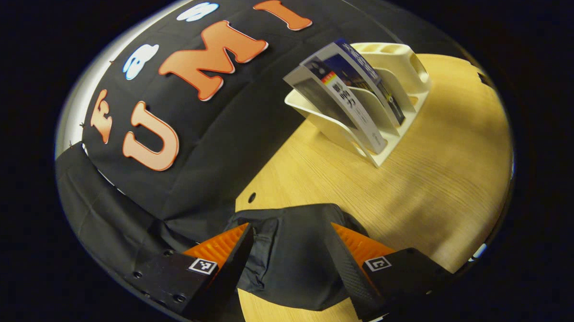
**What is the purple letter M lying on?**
The M is orange; it's on black cloth.

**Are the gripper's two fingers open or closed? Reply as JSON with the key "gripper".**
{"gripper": "open"}

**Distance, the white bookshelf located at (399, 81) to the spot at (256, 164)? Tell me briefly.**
Best guess: 66.9 centimeters.

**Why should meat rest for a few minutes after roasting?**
Resting helps the meat hold on to its juices when it is cut.

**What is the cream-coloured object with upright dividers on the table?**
A book rack

